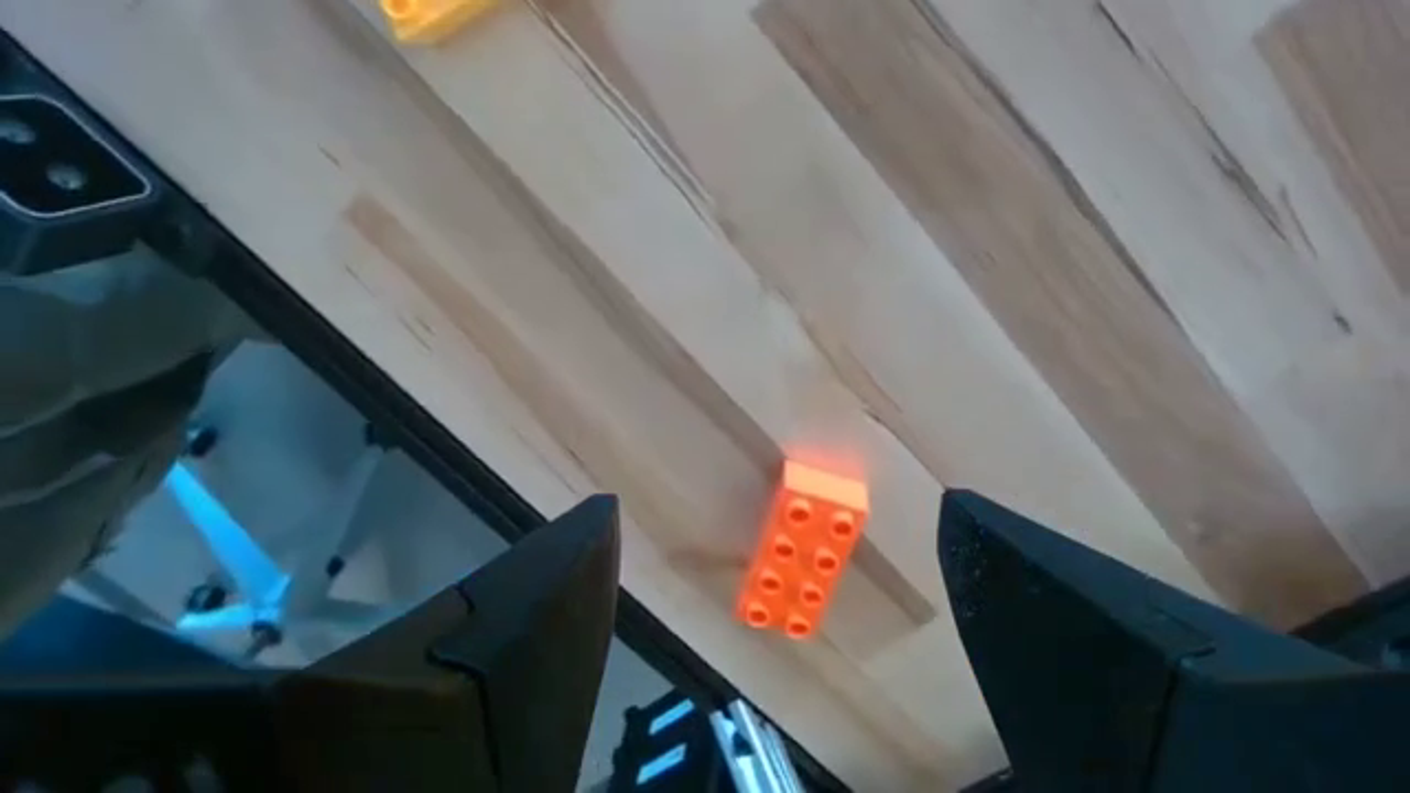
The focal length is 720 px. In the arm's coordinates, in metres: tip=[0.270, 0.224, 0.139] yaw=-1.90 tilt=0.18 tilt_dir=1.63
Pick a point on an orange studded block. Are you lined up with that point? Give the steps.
Orange studded block: at (816, 520)
Going straight down, the gripper lands at: (824, 270)
Offset right in the image ≈ 0.003 m
Offset up in the image ≈ -0.086 m
Image right, in the arm's axes = (cos(yaw), sin(yaw)) = (cos(-1.90), sin(-1.90)) = (-0.323, -0.946)
Image up, in the arm's axes = (-sin(yaw), cos(yaw)) = (0.946, -0.323)
Move = offset right · image right + offset up · image up = 0.003 · (-0.323, -0.946) + (-0.086) · (0.946, -0.323) = (-0.082, 0.025) m
New position = tip + move = (0.270, 0.224) + (-0.082, 0.025) = (0.188, 0.249) m
Length of the move = √((-0.082)² + 0.025²) = 0.086 m
Lined up (within 0.02 m)? 0.086 ≥ 0.02, so no
